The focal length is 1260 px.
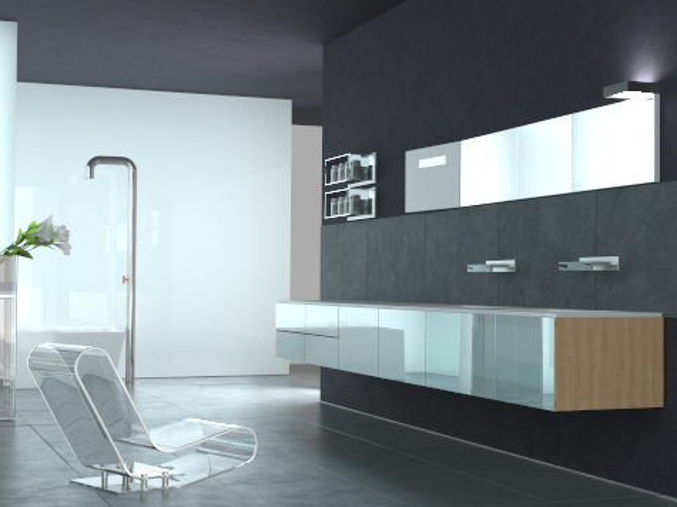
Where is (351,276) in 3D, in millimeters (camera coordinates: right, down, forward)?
(131, 232, 12513)

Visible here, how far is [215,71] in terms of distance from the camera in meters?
15.3

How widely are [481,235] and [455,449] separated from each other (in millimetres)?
1646

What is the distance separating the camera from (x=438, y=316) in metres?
8.68

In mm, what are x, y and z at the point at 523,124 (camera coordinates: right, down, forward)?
(1349, -939, 9119)

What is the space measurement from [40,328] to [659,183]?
957cm

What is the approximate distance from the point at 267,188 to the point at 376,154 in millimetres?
5492

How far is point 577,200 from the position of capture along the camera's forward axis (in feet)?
27.3

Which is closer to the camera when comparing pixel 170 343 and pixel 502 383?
pixel 502 383

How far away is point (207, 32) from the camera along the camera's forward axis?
12896mm

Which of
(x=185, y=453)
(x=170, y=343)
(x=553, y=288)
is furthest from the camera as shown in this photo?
(x=170, y=343)

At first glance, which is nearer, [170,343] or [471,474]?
[471,474]

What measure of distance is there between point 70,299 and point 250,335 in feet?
7.88

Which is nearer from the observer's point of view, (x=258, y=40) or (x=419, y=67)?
(x=419, y=67)

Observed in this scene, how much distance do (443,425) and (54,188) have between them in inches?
307

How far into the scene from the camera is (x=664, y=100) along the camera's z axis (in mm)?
7406

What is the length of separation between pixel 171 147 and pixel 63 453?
26.3 ft

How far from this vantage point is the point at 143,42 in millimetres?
13492

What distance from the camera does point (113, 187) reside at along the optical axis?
16.6 m

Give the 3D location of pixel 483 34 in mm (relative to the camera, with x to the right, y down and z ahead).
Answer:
(1133, -1704, 9772)

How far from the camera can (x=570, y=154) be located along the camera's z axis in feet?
27.5

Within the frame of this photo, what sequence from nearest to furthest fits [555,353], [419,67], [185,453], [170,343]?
[555,353], [185,453], [419,67], [170,343]

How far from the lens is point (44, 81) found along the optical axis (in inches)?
642
